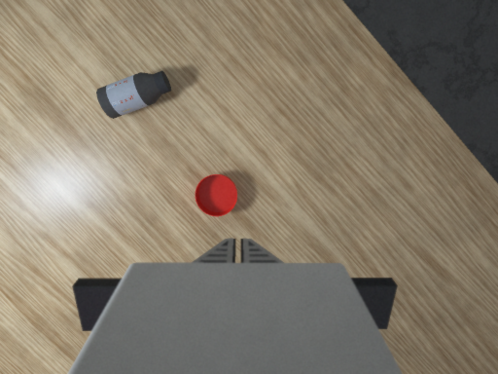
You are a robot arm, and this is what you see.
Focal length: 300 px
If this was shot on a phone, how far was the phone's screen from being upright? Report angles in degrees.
~81 deg
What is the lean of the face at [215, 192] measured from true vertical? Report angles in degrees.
~90 deg
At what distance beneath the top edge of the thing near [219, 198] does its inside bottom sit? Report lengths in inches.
~0.7 inches
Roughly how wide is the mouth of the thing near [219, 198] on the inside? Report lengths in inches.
~2.5 inches
